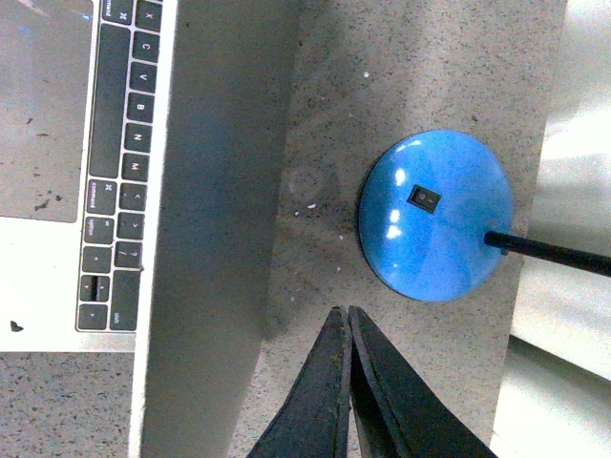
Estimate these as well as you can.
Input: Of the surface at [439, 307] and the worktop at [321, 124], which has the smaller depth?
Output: The worktop at [321, 124]
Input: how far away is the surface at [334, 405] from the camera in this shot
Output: 7 cm
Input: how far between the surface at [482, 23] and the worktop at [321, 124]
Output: 17 cm
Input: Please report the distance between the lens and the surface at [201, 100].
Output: 8 cm
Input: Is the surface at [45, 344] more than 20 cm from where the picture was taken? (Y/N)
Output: Y
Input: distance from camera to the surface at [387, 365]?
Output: 8 cm
